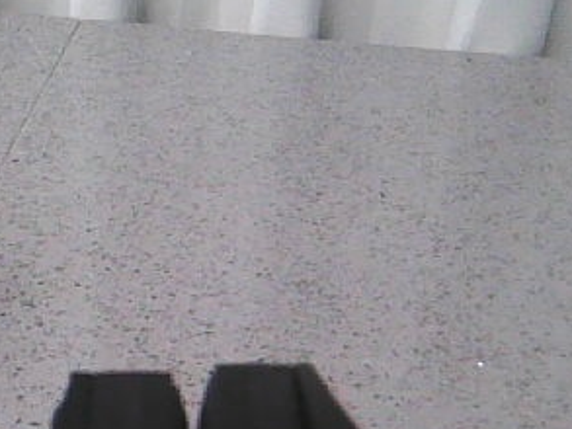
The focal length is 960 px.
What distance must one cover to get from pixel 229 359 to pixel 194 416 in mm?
35

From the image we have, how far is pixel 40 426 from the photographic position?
340 mm

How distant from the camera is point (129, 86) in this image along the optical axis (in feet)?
1.931

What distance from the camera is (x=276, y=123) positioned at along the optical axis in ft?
1.855

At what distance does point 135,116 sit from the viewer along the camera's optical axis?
55.3 cm

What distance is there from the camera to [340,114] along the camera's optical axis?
58.5 centimetres

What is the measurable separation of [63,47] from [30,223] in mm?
216

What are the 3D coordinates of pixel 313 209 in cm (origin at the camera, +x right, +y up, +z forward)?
(1.3, 0.3, 48.8)

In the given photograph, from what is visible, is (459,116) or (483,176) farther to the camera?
(459,116)

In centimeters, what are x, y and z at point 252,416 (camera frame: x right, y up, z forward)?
(-0.4, -2.1, 10.2)

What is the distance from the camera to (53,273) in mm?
416

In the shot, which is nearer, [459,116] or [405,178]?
[405,178]

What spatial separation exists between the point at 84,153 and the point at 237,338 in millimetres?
168

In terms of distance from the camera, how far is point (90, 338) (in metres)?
0.384

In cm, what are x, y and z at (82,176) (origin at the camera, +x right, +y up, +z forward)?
(-10.5, 2.0, 48.9)

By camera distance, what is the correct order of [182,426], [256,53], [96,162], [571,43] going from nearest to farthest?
[182,426] < [96,162] < [256,53] < [571,43]

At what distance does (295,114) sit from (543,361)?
228 mm

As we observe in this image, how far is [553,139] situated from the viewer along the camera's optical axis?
0.587 m

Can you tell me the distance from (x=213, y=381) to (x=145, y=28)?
1.936 ft

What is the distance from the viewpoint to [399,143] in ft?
1.839

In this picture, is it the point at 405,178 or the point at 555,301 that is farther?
the point at 405,178

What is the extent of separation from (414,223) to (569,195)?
0.309 ft

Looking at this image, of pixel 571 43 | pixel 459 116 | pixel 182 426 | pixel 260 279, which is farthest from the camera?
pixel 571 43
